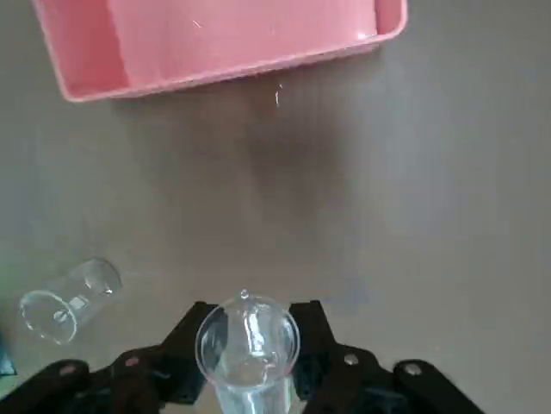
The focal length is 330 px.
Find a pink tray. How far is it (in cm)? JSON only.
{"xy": [216, 44], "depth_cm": 37.9}
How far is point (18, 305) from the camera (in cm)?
55.5
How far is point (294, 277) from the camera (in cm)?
44.4
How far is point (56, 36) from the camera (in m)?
0.316
